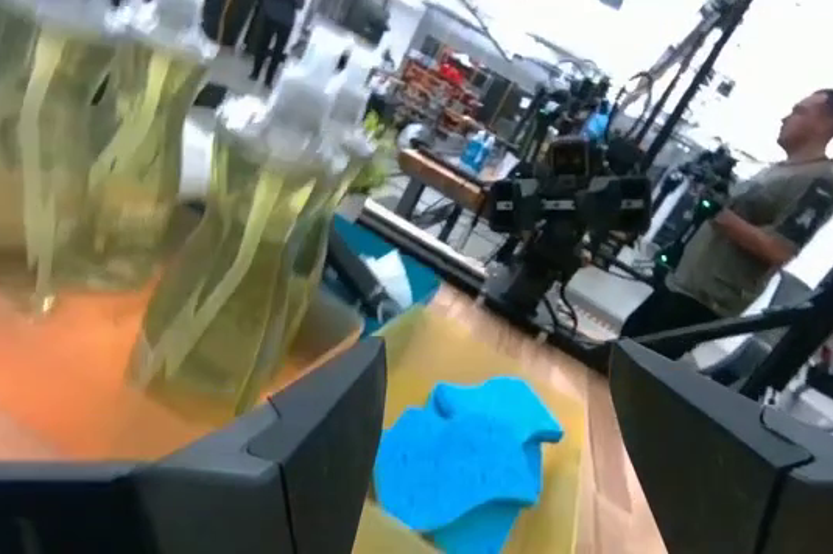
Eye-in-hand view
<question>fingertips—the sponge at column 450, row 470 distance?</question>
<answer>25.1 centimetres</answer>
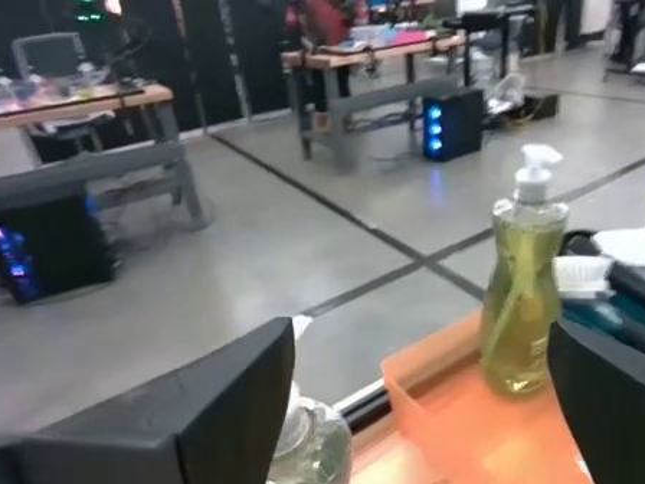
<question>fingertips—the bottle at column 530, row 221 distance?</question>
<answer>30.8 centimetres</answer>
